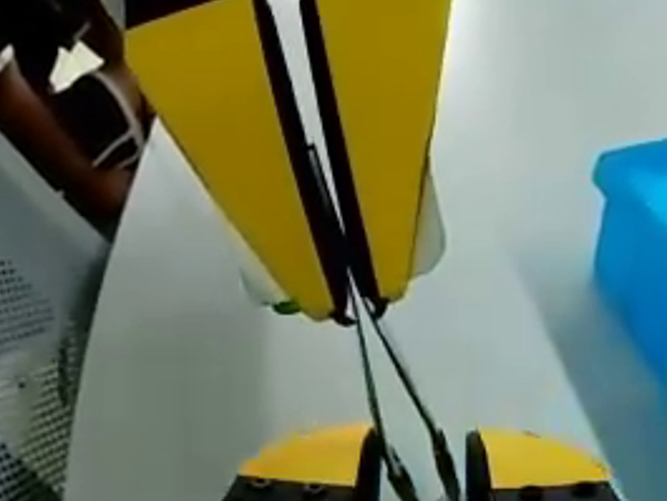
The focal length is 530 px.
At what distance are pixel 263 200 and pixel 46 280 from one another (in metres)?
0.212

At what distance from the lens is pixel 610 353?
16.9 cm

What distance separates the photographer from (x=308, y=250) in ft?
0.225

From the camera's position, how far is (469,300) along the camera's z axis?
0.200 metres

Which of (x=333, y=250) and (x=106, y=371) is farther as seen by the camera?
(x=106, y=371)

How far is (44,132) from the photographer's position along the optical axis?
2.110 ft

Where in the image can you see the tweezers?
(424,411)

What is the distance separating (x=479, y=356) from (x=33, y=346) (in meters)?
0.194

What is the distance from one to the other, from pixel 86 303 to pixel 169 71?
21.1 cm

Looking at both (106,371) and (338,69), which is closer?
(338,69)

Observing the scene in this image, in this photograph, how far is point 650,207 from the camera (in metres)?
0.141

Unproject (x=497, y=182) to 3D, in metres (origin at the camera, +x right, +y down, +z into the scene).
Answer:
(0.079, -0.033, 0.250)

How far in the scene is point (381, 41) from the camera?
2.71 inches

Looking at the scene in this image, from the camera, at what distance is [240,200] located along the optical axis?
6.9cm

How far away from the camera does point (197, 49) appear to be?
0.070 meters

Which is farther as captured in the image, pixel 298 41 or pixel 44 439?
pixel 298 41

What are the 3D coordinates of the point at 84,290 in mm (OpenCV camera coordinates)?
(-126, 23, 248)

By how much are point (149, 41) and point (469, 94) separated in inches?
11.00
